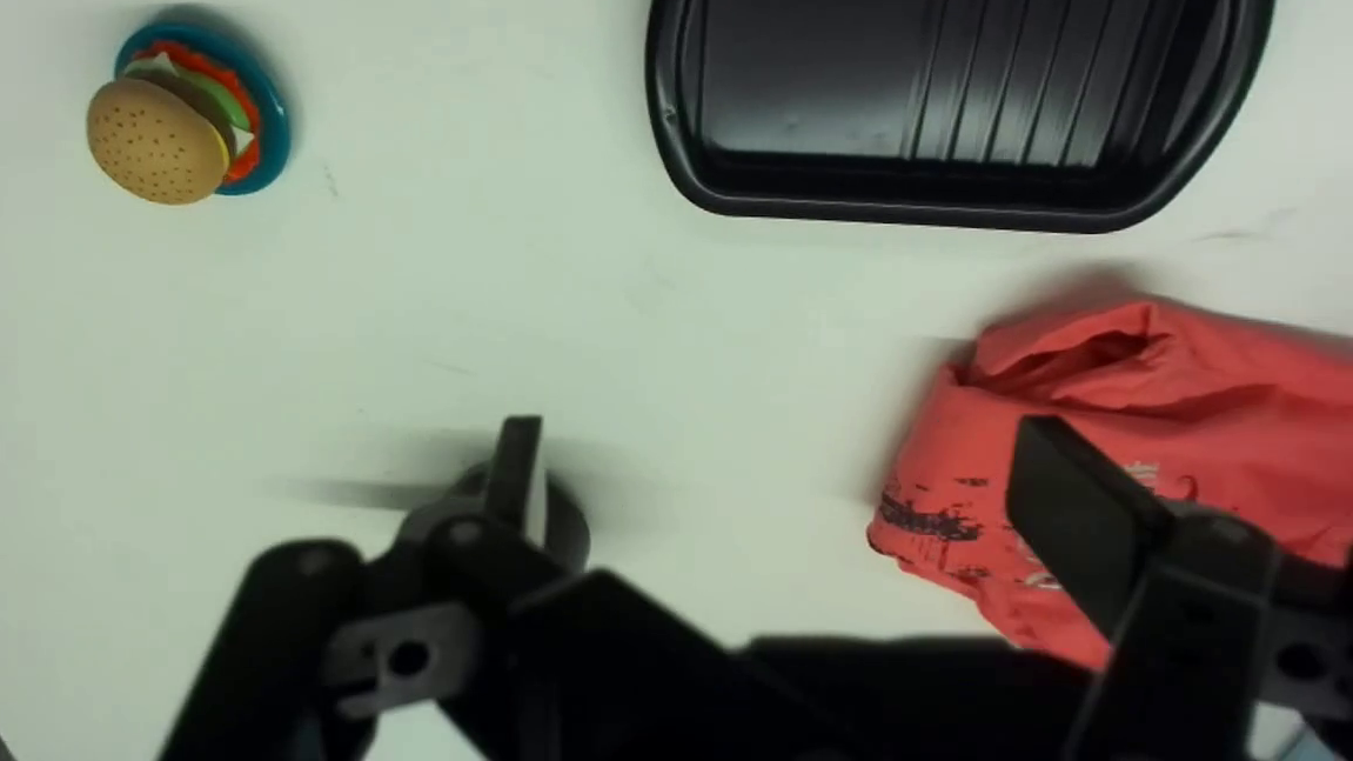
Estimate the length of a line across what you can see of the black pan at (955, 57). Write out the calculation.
Real size ≈ 26.2 cm
Edge pixels: (645, 73), (1253, 73)
Size in pixels = 1253 - 645 = 608 px
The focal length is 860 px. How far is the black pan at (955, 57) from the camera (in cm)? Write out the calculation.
Depth = focal length · real size / size in pixels = 860 · 26.2 / 608 = 37.1 cm
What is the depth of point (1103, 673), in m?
0.079
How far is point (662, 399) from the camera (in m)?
0.547
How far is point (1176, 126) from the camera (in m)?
0.394
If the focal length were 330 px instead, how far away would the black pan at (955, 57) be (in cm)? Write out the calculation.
Depth = focal length · real size / size in pixels = 330 · 26.2 / 608 = 14.2 cm
